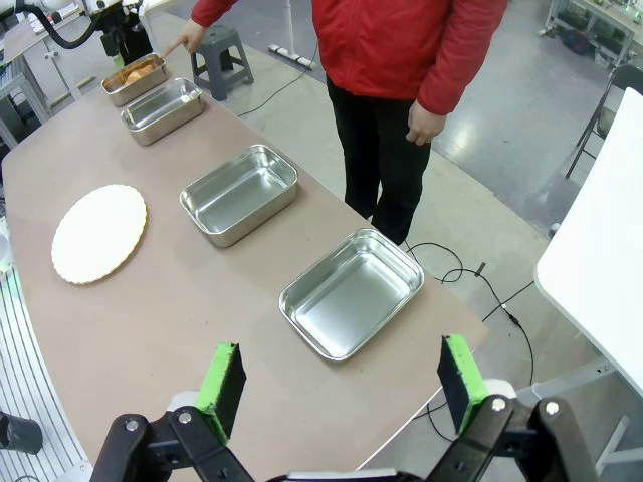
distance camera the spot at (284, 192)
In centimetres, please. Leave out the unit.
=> 58.3
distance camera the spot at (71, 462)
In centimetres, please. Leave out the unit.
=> 51.3
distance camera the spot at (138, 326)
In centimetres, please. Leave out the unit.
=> 52.0
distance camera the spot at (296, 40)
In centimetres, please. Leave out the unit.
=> 262.9
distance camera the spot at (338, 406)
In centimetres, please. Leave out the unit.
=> 45.8
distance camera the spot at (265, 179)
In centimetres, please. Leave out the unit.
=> 65.3
